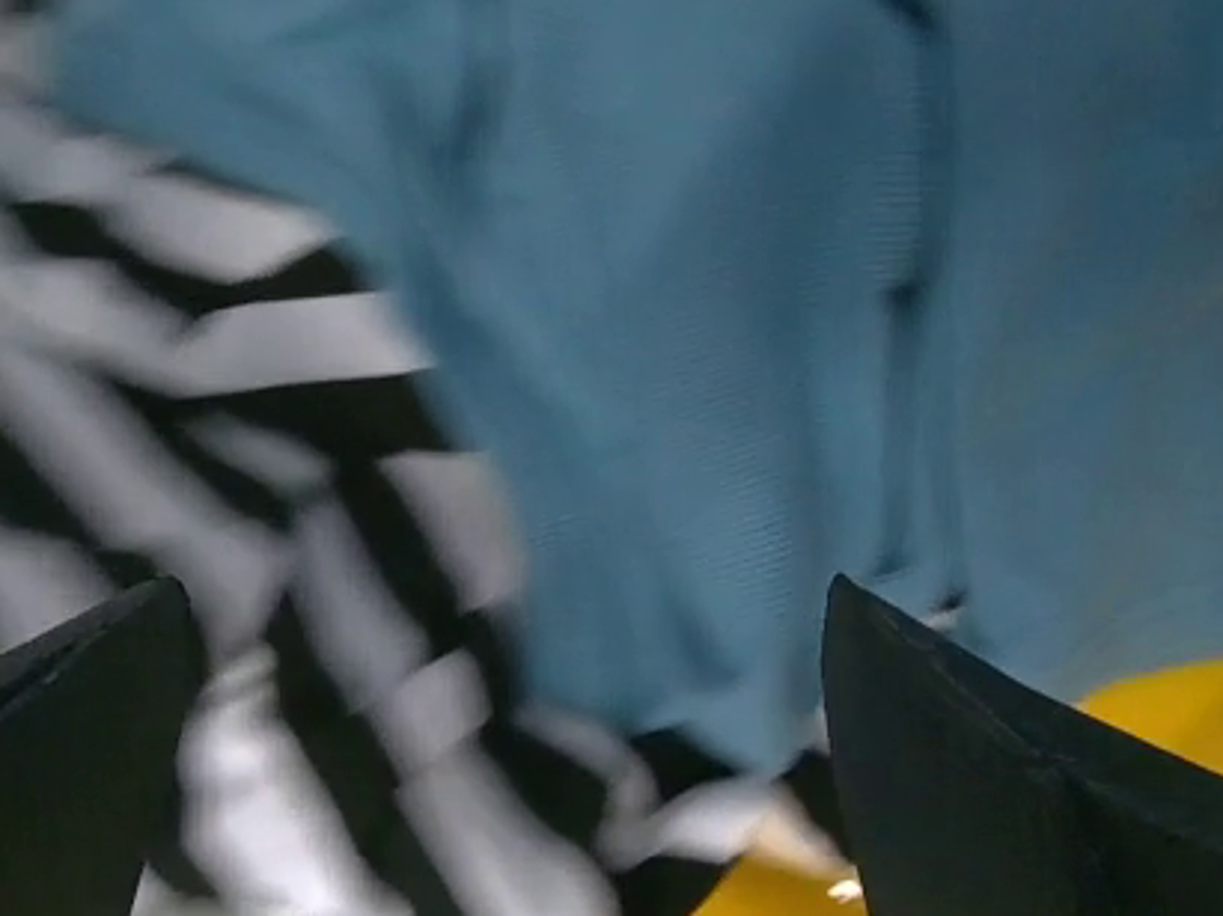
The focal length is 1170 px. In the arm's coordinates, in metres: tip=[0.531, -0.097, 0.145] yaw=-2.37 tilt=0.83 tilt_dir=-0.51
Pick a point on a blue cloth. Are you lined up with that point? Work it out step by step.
Blue cloth: pixel (917, 179)
Spot straight below the gripper: (650, 528)
Offset right in the picture ≈ 0.049 m
Offset up in the picture ≈ 0.065 m
Picture right, in the arm's axes = (cos(yaw), sin(yaw)) = (cos(-2.37), sin(-2.37)) = (-0.717, -0.697)
Picture up, in the arm's axes = (-sin(yaw), cos(yaw)) = (0.697, -0.717)
Move = offset right × picture right + offset up × picture up = 0.049 × (-0.717, -0.697) + 0.065 × (0.697, -0.717) = (0.010, -0.081) m
Goal = tip + move = (0.531, -0.097) + (0.010, -0.081) = (0.541, -0.178) m
Distance to move = √(0.010² + (-0.081)²) = 0.082 m
Lined up (within 0.02 m)? 0.082 ≥ 0.02, so no
